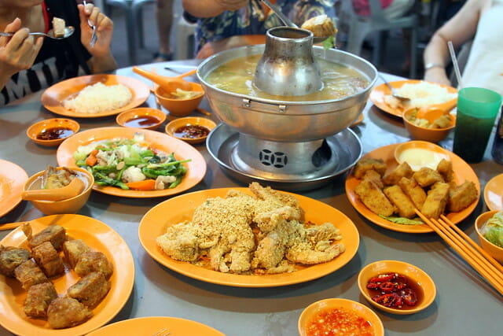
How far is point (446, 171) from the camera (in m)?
0.862
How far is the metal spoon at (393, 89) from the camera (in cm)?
115.8
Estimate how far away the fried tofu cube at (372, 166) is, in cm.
86.3
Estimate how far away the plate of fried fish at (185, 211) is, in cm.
69.0
